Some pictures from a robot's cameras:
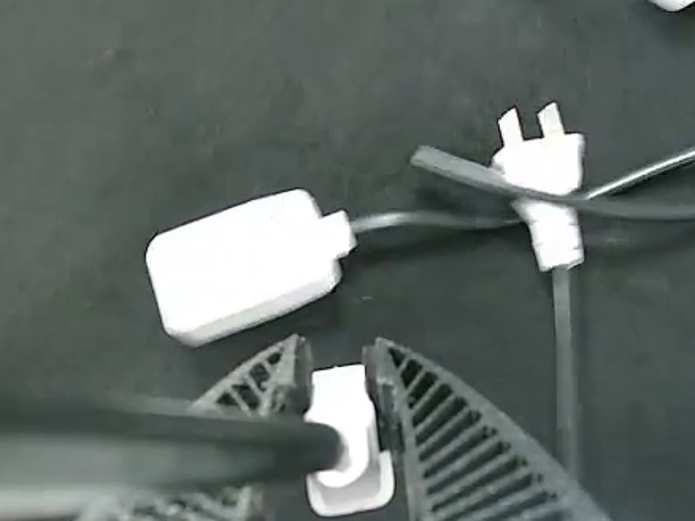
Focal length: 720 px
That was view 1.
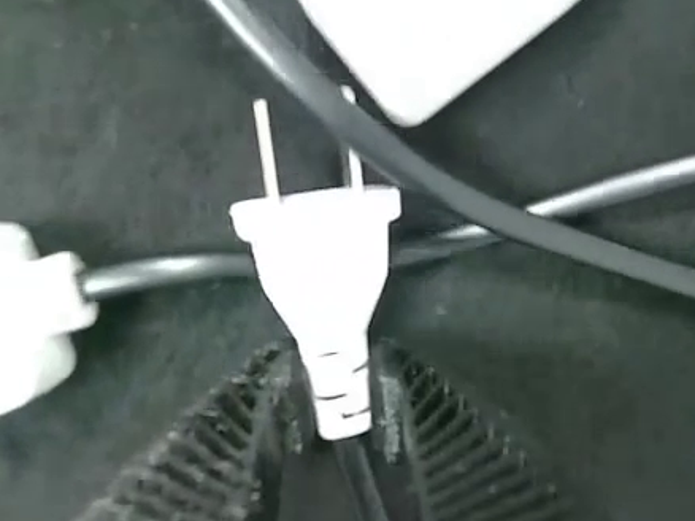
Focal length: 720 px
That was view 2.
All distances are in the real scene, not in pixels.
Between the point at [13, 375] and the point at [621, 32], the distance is 11.7 cm.
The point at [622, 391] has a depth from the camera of 13.1 cm.
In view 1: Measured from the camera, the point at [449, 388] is 11.4 cm away.
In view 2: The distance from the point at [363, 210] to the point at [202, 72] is 3.9 cm.
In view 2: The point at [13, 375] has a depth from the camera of 11.9 cm.
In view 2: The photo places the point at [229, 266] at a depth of 12.4 cm.
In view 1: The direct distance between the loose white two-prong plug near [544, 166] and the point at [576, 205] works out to 1.5 cm.
